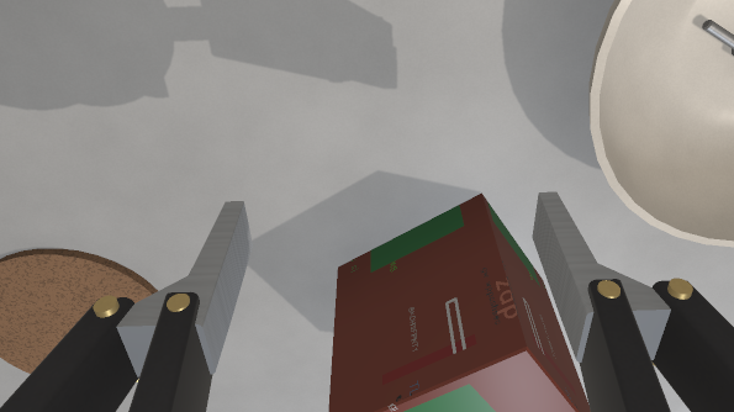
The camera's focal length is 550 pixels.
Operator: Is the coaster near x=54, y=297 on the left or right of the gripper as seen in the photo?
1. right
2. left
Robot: 2.
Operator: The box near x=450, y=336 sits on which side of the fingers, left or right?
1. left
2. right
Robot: 2.
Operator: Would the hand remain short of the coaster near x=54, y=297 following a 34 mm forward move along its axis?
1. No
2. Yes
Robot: 2.
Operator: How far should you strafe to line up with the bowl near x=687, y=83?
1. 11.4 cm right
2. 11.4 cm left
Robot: 1.
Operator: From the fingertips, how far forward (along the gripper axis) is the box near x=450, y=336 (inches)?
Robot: 0.3 in
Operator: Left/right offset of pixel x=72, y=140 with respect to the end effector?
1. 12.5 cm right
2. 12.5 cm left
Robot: 2.
